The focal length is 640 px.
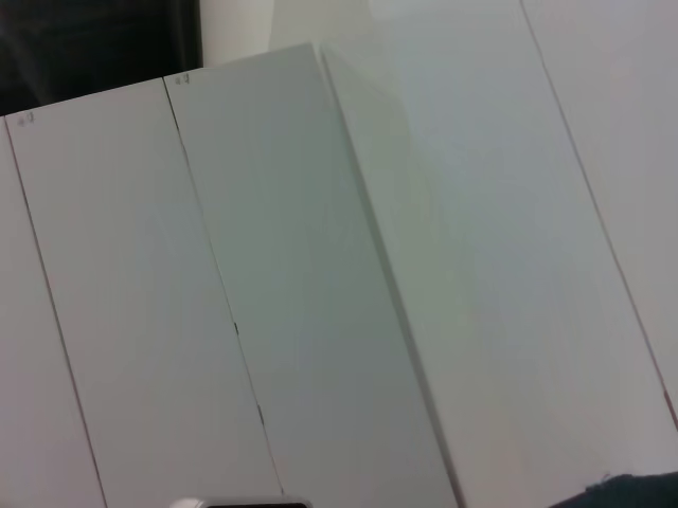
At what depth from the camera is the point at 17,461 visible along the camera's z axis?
1.41 meters

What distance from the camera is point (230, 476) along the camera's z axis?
57.86 inches

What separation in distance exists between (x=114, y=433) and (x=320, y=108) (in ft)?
2.91

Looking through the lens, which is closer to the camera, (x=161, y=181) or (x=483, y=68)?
(x=483, y=68)

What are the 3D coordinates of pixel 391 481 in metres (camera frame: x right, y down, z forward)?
(0.107, 0.532, 1.521)

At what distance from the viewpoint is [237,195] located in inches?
59.92

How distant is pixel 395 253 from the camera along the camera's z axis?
1.44 metres

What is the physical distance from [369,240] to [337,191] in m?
0.14

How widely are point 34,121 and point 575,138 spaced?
4.139 ft

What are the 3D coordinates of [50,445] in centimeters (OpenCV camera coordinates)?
(-65.0, 41.7, 142.5)

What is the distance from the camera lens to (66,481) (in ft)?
4.67

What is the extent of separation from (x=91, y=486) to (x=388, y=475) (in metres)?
0.67

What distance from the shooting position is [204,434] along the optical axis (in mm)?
1470

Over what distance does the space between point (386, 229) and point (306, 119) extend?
34.2cm

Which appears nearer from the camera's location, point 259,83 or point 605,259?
point 605,259

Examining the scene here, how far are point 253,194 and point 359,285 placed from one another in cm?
33.4

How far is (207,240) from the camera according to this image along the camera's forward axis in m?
1.51

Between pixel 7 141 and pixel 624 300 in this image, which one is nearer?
pixel 624 300

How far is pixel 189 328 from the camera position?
1.48m

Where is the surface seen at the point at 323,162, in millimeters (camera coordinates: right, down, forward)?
(-54, -226, 1548)

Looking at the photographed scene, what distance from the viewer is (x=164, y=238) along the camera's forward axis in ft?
4.91
